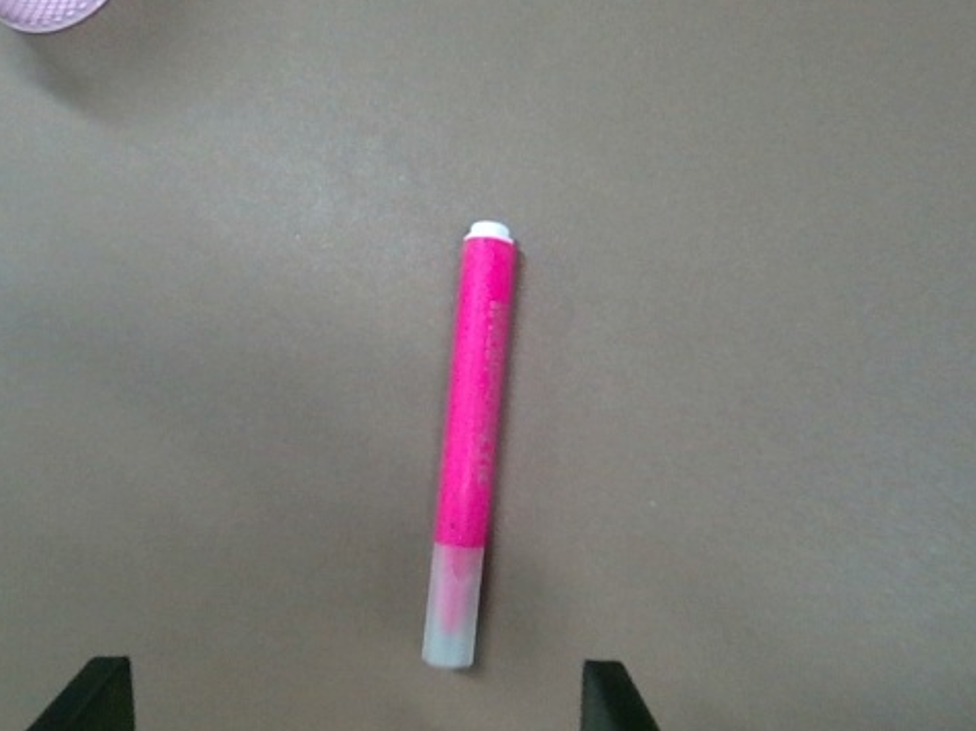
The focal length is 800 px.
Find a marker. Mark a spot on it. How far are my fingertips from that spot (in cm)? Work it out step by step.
Where the fingertips would meet: pixel (357, 711), depth ~ 16.4 cm
Marker: pixel (486, 289), depth ~ 23.9 cm
Ahead = object depth - fingertip depth = 23.9 - 16.4 = 7.5 cm
Right of the fingertips ~ 3.4 cm
Down from the fingertips ~ -9.8 cm
Straight-line distance = sqrt(ahead**2 + right**2 + down**2) = sqrt(7.5**2 + 3.4**2 + (-9.8)**2) = 12.8 cm
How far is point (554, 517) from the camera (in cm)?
23.9
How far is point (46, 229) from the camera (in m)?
0.30
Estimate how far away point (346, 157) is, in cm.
26.8
